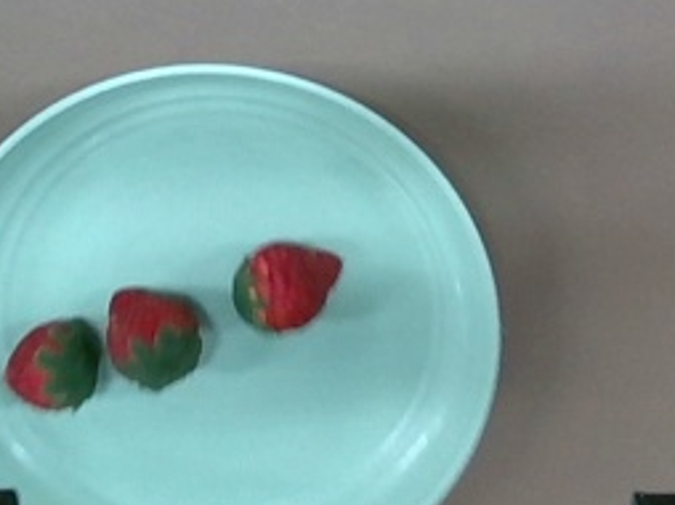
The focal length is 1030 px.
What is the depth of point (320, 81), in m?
0.362
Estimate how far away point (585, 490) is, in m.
0.396
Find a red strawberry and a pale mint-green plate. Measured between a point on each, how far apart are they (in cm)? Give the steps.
Red strawberry: at (283, 285), depth ~ 34.6 cm
Pale mint-green plate: at (259, 479), depth ~ 38.5 cm
Offset across the image ~ 8.0 cm
Depth offset = 38.5 - 34.6 = 3.9 cm
Straight-line distance = sqrt(offset across the image**2 + depth offset**2) = sqrt(8.0**2 + 3.9**2) = 8.9 cm
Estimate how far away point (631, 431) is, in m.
0.392
